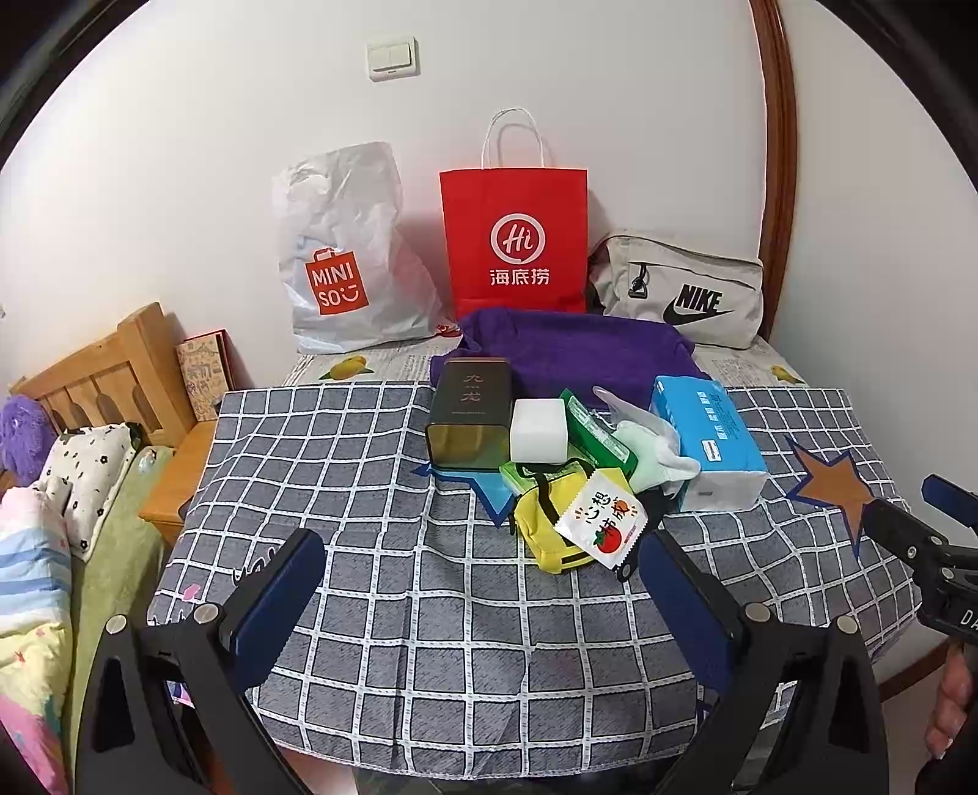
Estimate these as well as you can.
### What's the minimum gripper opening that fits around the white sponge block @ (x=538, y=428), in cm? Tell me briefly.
Edge to edge, the white sponge block @ (x=538, y=428) spans 4.9 cm.

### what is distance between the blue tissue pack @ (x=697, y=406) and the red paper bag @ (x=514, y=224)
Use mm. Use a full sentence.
A string stretched from the blue tissue pack @ (x=697, y=406) to the red paper bag @ (x=514, y=224) would measure 383 mm.

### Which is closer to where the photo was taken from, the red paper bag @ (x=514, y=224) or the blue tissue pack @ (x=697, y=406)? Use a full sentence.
Measured from the camera, the closer of the red paper bag @ (x=514, y=224) and the blue tissue pack @ (x=697, y=406) is the blue tissue pack.

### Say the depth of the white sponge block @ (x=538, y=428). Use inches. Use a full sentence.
Measured from the camera, the white sponge block @ (x=538, y=428) is 12.7 in away.

